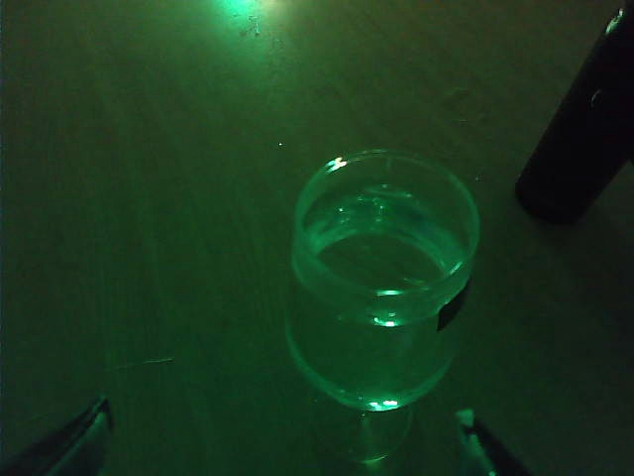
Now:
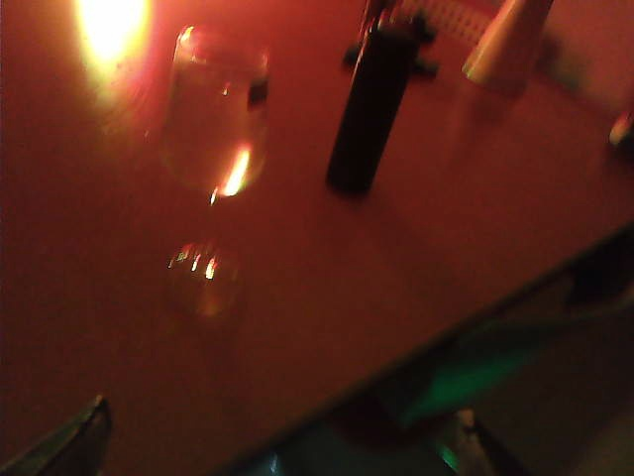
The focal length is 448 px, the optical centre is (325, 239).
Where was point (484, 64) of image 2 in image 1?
out of view
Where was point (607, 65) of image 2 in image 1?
out of view
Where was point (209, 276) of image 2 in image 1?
hidden
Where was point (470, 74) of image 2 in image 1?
out of view
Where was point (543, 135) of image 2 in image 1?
out of view
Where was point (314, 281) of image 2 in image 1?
[512, 404]
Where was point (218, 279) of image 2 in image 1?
hidden
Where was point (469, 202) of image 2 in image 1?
out of view
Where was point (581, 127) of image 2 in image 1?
out of view
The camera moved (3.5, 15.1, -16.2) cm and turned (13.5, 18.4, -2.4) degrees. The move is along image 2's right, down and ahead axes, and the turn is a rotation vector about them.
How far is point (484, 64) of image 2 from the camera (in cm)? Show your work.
Same point in image 1: out of view, so can't triangulate
Estimated depth ≈ 106.3 cm
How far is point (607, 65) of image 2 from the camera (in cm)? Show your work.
Same point in image 1: out of view, so can't triangulate
Estimated depth ≈ 147.7 cm
